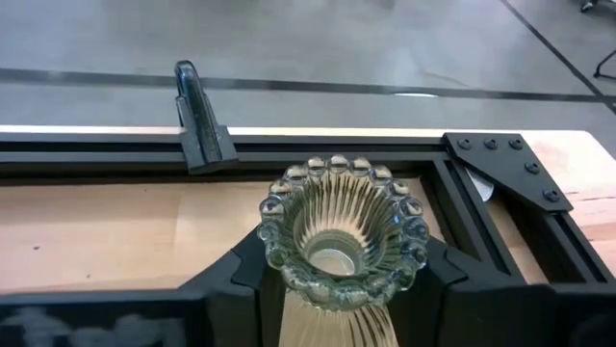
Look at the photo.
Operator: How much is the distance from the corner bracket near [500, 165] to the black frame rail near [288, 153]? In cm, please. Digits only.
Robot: 13.1
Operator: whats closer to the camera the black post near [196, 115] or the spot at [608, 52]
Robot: black post near [196, 115]
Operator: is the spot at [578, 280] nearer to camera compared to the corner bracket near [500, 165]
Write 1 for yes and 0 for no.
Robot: 1
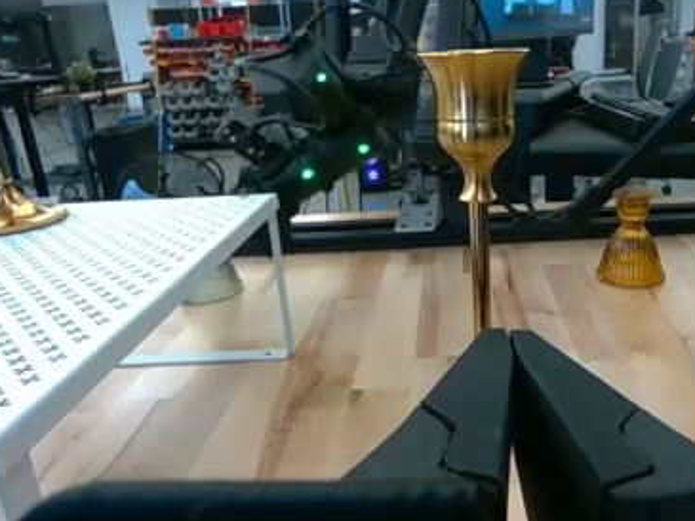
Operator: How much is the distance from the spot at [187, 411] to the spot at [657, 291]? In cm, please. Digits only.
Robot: 45.1
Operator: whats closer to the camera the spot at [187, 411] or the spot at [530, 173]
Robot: spot at [187, 411]
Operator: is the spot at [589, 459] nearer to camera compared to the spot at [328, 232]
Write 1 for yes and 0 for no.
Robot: 1
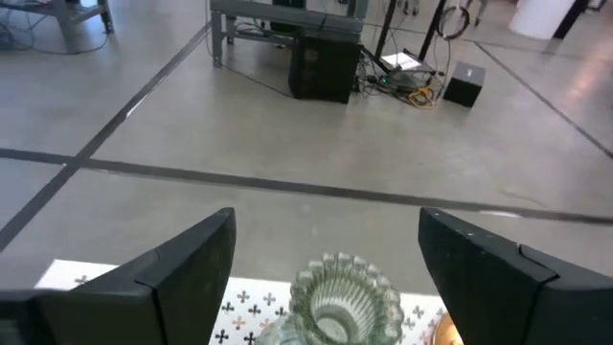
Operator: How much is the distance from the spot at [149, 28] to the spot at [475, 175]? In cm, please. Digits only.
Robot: 332.8
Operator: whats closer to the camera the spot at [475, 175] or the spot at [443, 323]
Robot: spot at [443, 323]
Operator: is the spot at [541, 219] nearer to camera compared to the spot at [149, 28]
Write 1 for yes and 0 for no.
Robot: 1
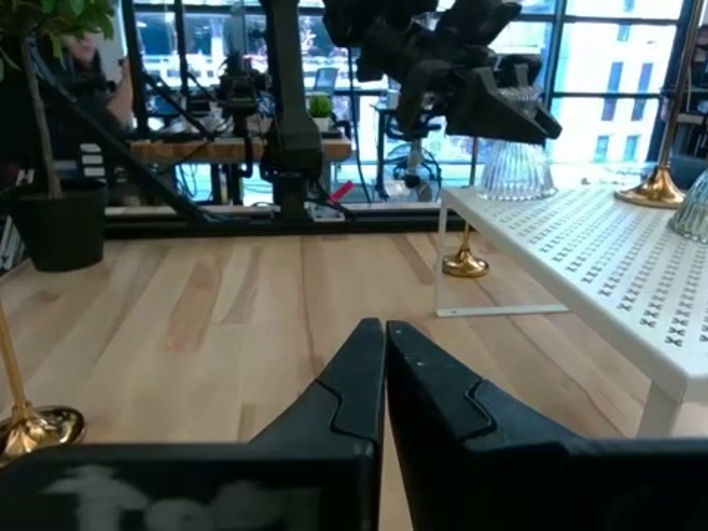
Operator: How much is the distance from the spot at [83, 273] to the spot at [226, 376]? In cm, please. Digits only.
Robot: 31.4
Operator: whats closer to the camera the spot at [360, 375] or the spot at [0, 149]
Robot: spot at [360, 375]
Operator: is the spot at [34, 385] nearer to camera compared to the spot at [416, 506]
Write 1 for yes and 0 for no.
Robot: 0
